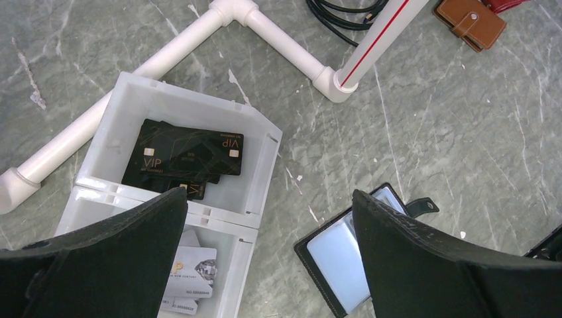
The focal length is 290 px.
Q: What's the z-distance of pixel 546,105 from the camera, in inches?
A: Approx. 18.3 inches
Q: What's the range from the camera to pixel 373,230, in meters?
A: Approx. 0.115 meters
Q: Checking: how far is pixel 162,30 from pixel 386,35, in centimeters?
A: Approx. 29.7 centimeters
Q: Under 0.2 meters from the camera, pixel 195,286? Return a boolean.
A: False
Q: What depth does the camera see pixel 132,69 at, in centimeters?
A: Approx. 37.1 centimeters
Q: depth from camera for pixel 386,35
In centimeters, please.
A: Approx. 25.1 centimeters
